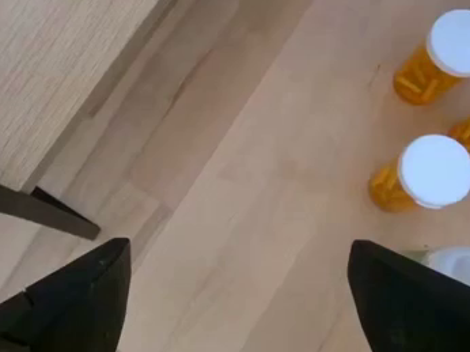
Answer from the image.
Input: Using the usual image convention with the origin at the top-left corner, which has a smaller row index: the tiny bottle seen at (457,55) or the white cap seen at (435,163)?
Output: The tiny bottle.
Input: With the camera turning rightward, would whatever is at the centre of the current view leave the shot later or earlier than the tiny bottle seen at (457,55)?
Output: Earlier.
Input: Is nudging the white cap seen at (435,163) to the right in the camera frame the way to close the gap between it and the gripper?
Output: No.
